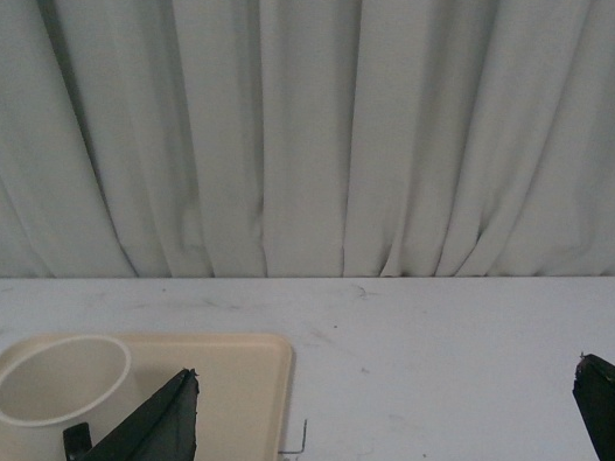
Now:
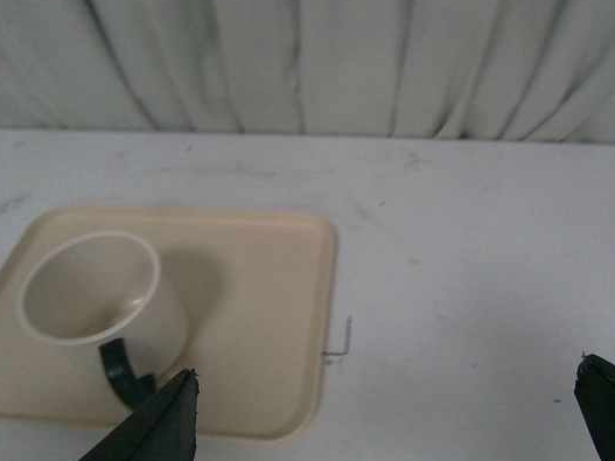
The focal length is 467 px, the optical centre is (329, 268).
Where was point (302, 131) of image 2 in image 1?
[266, 274]
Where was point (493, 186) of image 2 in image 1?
[431, 310]
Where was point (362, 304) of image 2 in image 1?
[318, 407]
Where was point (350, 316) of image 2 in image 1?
[307, 419]
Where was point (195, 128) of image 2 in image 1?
[171, 275]
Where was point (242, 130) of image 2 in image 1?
[212, 275]
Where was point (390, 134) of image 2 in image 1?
[341, 275]
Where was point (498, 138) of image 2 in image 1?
[433, 275]
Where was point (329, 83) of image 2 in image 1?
[287, 230]
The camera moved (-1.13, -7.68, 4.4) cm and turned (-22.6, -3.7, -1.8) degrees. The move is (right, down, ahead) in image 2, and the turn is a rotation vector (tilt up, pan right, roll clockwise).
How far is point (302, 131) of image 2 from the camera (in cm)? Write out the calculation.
In image 1: (266, 274)
Lens distortion: small
Corrected for the turn = (266, 274) rotated by (22.6, 3.7, 1.8) degrees = (296, 79)
Shift in y = 79 - 131 = -52 px
Pixels from centre = 79 - 268 = -189 px
Depth = (focal length * move down - pixels from centre * move ahead) / shift = (467 * (-7.68) - (-189) * 4.4) / (-52) = (-3586.56 - (-831.6)) / (-52) = -2754.96 / (-52) = 53.0 cm
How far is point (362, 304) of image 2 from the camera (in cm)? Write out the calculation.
In image 1: (318, 407)
Lens distortion: small
Corrected for the turn = (318, 407) rotated by (22.6, 3.7, 1.8) degrees = (347, 219)
Shift in y = 219 - 304 = -85 px
Pixels from centre = 219 - 268 = -49 px
Depth = (focal length * move down - pixels from centre * move ahead) / shift = (467 * (-7.68) - (-49) * 4.4) / (-85) = (-3586.56 - (-215.6)) / (-85) = -3370.96 / (-85) = 39.7 cm
